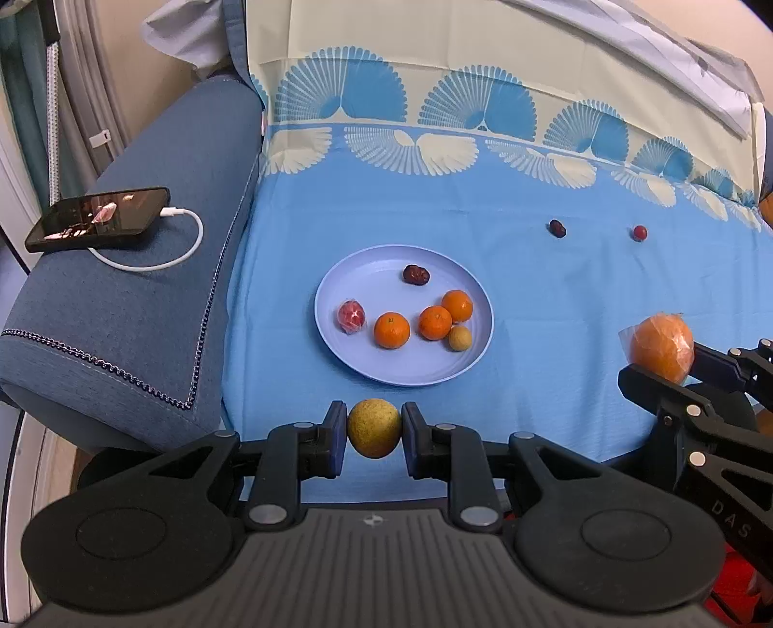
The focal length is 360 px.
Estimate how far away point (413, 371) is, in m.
0.373
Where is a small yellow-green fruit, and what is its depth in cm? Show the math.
Pixel: (373, 428)
Edges: (374, 398), (374, 458)
Size in the image = 458 - 398 = 60 px
Real size ≈ 2.3 cm
Distance from the camera = focal length × real size / size in the image = 360 × 2.3 / 60 = 13.8 cm
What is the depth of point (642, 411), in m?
0.347
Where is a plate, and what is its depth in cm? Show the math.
Pixel: (386, 363)
Edges: (317, 288), (489, 343)
Size in the image = √((489 - 317)² + (343 - 288)²) = 181 px
Real size ≈ 20.2 cm
Distance from the camera = focal length × real size / size in the image = 360 × 20.2 / 181 = 40.2 cm
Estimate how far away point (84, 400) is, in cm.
18.6
